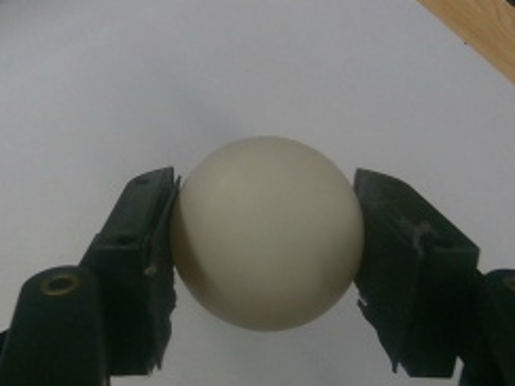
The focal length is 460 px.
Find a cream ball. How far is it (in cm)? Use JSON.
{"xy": [263, 234], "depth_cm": 8.5}
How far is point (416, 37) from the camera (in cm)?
35.3
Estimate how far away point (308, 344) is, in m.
0.25
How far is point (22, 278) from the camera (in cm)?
24.8
